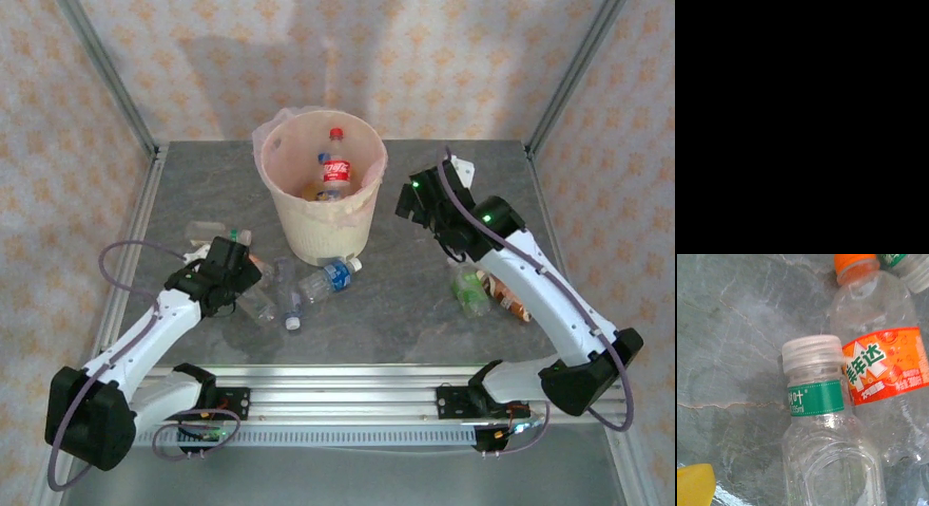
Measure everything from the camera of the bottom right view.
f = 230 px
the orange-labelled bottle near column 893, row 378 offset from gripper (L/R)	41 millimetres to the right
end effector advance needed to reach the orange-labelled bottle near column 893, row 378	55 millimetres
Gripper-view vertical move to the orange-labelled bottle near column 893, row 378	Up
